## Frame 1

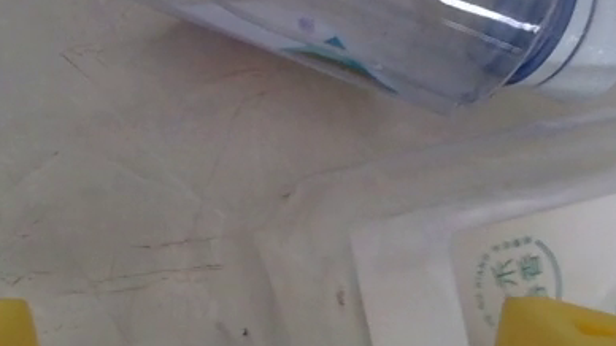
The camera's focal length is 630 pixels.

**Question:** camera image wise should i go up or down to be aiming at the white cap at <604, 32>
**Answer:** Up.

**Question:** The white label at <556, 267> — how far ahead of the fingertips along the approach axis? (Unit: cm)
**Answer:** 1.0 centimetres.

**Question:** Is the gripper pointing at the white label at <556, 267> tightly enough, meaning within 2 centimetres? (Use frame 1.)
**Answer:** No.

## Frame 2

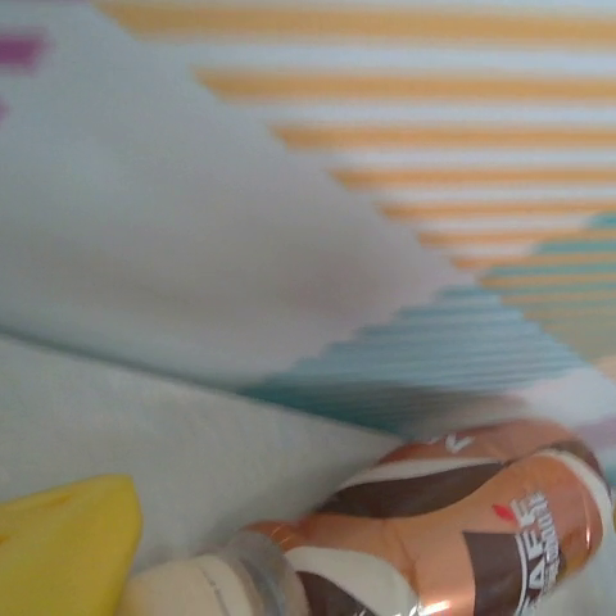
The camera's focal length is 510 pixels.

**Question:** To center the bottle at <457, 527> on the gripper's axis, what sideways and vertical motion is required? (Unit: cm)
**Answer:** Right: 2.1 centimetres; down: 3.3 centimetres.

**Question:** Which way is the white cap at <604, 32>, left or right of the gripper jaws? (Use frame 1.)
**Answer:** Right.

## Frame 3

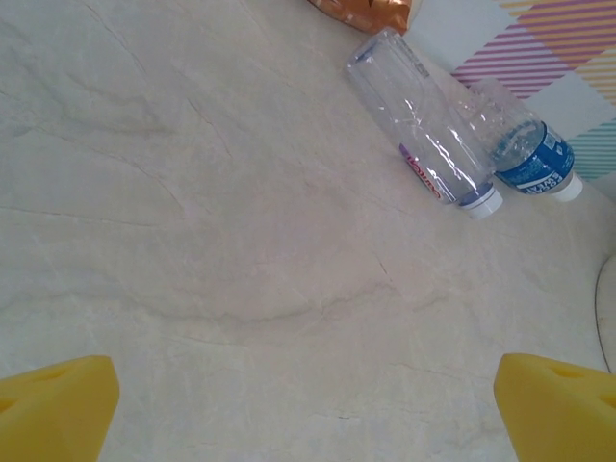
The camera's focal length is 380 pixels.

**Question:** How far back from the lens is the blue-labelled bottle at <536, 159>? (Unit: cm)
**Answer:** 35.4 centimetres.

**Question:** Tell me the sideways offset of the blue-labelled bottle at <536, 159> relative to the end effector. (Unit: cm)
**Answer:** Right: 22.1 centimetres.

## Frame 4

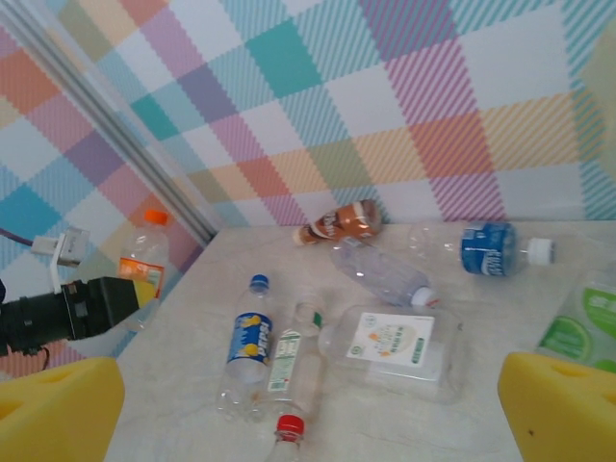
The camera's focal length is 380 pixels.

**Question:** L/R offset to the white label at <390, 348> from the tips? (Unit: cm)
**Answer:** Right: 8.9 centimetres.

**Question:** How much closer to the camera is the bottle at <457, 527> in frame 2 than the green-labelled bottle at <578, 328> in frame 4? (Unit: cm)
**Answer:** 18.8 centimetres.

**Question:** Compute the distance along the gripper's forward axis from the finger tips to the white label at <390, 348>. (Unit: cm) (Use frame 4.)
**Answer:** 23.8 centimetres.

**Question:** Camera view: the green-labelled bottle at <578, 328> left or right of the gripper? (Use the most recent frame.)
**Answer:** Right.

